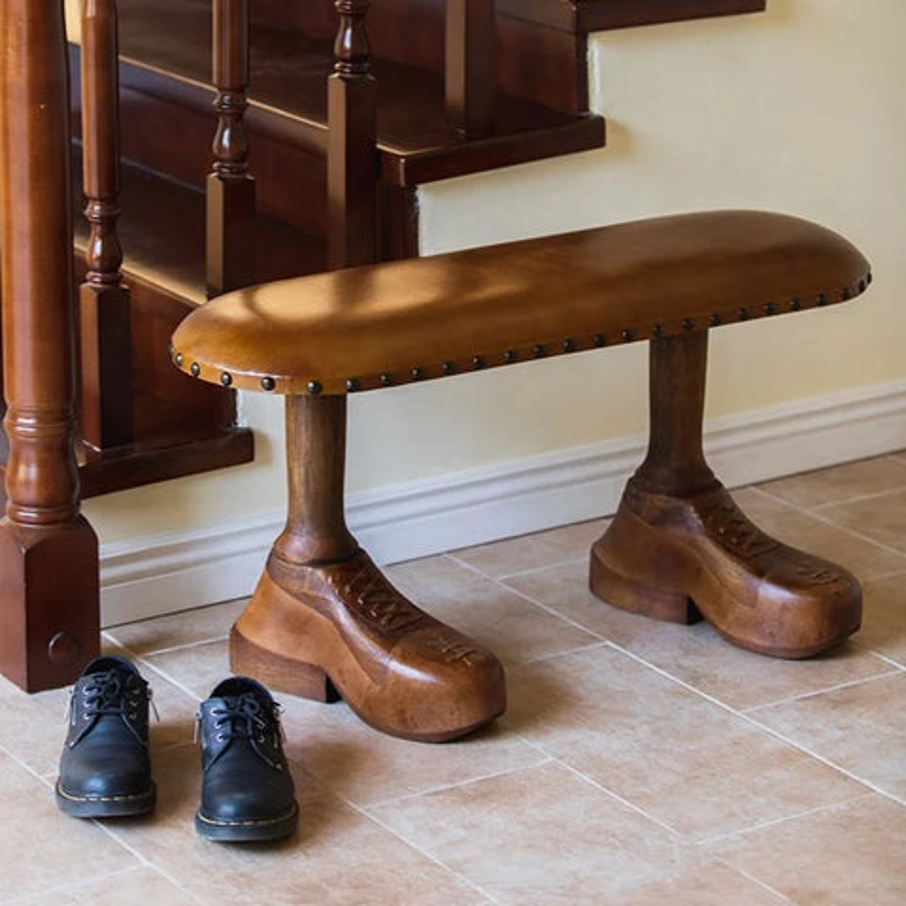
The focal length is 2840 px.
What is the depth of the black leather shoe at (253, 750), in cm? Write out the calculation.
Opposite edges: (247, 677), (246, 844)
True size across the view ≈ 18.8 cm
Size in pixels = √((247 - 246)² + (844 - 677)²) = 167 px
Depth = focal length × true size / size in pixels = 2840 × 18.8 / 167 = 319.7 cm
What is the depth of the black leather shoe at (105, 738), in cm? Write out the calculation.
Opposite edges: (99, 657), (107, 819)
True size across the view ≈ 18.6 cm
Size in pixels = √((107 - 99)² + (819 - 657)²) = 162 px
Depth = focal length × true size / size in pixels = 2840 × 18.6 / 162 = 326.1 cm
